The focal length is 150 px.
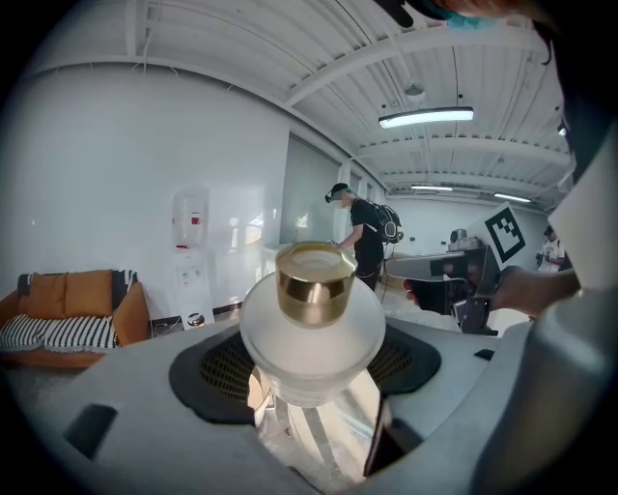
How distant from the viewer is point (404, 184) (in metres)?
4.12

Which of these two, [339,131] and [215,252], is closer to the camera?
[215,252]

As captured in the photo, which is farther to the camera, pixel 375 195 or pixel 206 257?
pixel 375 195

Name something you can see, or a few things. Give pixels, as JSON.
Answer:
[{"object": "container", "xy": [311, 329]}]

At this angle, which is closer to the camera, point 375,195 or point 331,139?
point 331,139

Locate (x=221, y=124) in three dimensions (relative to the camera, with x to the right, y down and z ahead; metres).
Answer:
(-0.958, -1.334, 1.184)

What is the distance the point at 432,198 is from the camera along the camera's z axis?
3791 mm

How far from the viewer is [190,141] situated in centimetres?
102.9

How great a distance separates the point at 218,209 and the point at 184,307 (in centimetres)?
102.3

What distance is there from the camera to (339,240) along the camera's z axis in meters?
3.20

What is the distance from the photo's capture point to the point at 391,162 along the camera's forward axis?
9.999 ft

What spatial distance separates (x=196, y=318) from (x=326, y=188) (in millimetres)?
2857

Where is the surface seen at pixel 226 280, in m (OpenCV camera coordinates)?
(-0.969, 0.417, 1.561)

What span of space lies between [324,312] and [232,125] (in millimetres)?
2048

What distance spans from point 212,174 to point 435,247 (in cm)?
588.1

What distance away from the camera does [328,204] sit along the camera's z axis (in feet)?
9.57

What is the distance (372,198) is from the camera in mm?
4271

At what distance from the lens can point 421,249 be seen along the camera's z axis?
4251 millimetres
